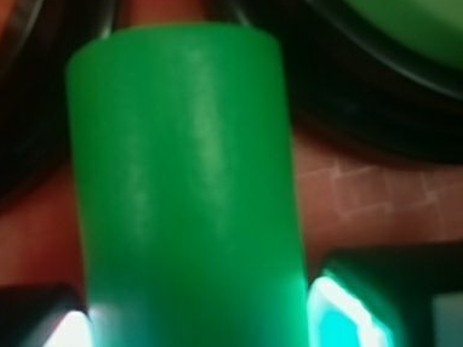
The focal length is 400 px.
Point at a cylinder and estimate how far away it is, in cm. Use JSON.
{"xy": [181, 130], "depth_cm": 4.3}
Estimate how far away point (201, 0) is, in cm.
7.2
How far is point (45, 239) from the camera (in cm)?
6.8
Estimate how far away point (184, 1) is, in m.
0.071
